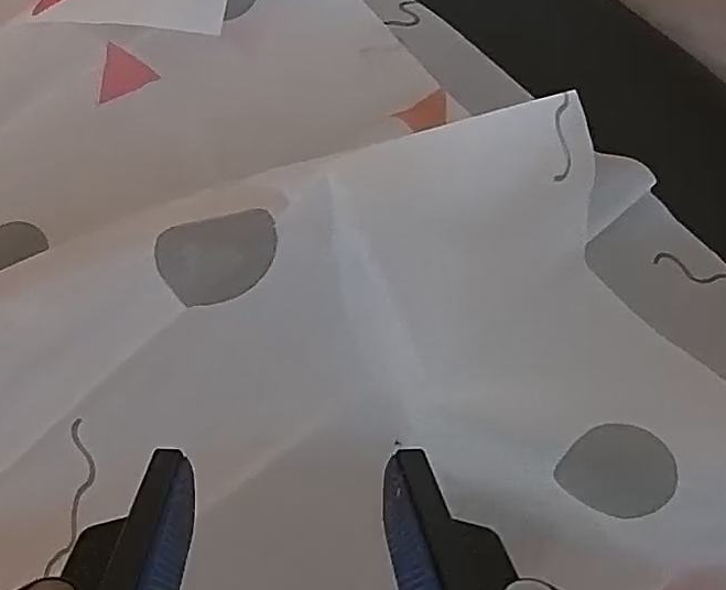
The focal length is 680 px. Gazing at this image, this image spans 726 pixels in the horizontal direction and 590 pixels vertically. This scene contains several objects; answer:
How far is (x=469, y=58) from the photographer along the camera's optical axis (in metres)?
0.258

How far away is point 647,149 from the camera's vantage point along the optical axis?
0.776 ft

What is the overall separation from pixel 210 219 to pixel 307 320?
3.4cm

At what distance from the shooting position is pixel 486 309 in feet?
0.538

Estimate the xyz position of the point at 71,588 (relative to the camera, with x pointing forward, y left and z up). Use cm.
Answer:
(7.4, 3.6, -3.8)

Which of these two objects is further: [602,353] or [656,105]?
[656,105]

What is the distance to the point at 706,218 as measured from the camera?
22.1 centimetres

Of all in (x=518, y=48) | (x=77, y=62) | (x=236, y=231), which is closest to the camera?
(x=236, y=231)

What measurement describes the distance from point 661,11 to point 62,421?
1.008 feet

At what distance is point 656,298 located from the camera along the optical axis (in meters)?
0.207

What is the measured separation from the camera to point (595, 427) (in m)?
0.150

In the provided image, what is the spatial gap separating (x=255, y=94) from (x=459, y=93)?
0.078 m

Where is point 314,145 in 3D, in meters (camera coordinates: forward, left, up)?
(0.236, 0.017, 0.053)

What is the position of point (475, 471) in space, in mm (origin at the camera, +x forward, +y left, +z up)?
(168, -29, -45)

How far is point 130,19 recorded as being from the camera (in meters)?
0.235

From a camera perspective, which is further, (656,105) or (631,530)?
(656,105)

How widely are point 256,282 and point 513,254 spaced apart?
6.8 cm

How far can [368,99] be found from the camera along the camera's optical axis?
24.6cm

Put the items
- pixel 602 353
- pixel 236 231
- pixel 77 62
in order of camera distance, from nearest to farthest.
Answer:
1. pixel 236 231
2. pixel 602 353
3. pixel 77 62

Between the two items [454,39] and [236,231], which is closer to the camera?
[236,231]

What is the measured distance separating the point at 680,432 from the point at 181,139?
18.9 centimetres

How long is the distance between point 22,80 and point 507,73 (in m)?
0.192

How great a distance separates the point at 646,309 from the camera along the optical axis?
0.205 meters
